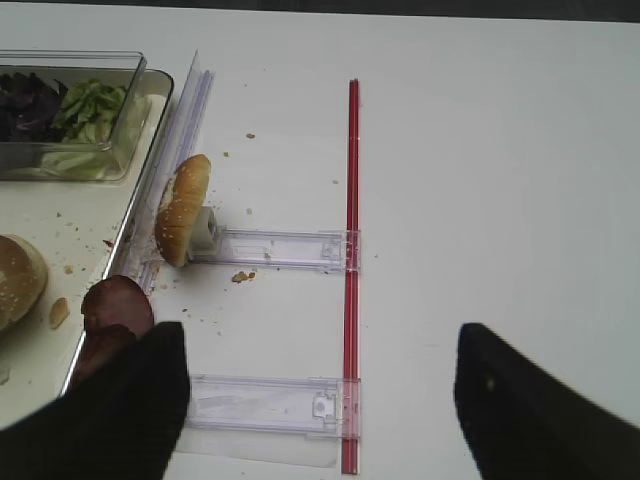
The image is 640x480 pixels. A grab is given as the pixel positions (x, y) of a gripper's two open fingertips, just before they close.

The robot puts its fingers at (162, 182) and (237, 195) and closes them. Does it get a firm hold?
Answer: Yes

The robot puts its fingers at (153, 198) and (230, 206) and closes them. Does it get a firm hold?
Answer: Yes

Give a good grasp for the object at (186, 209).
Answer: [[151, 206], [223, 219]]

